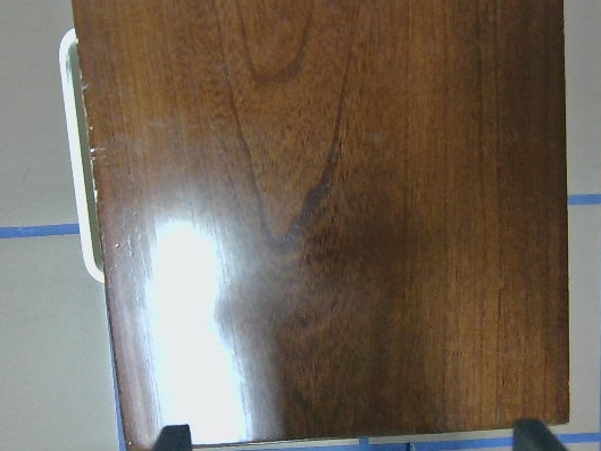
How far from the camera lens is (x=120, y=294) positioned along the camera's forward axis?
0.936 feet

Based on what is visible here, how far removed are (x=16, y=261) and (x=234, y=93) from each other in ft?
1.188

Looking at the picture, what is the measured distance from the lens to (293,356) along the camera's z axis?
0.284 meters

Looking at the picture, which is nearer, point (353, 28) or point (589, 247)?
point (353, 28)

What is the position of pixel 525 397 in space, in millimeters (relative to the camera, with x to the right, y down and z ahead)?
(123, 94, 283)

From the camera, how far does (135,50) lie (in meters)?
0.275

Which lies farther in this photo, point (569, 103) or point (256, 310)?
point (569, 103)

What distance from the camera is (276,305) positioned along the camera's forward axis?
28.3cm

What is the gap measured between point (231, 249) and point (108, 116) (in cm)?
9.4

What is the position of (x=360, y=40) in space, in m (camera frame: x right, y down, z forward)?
(0.031, -0.094, 0.270)

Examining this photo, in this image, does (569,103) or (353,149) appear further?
(569,103)

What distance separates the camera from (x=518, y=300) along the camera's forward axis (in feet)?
0.915

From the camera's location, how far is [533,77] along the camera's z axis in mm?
270

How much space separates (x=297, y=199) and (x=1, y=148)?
14.66 inches

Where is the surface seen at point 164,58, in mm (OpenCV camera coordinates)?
(-70, -86, 275)

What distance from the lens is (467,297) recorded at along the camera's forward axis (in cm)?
27.9

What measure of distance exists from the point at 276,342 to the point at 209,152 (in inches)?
4.24

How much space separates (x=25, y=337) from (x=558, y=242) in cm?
49.3

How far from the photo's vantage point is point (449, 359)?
0.282 meters

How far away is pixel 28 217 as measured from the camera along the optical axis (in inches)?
20.32

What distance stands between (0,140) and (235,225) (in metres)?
0.351
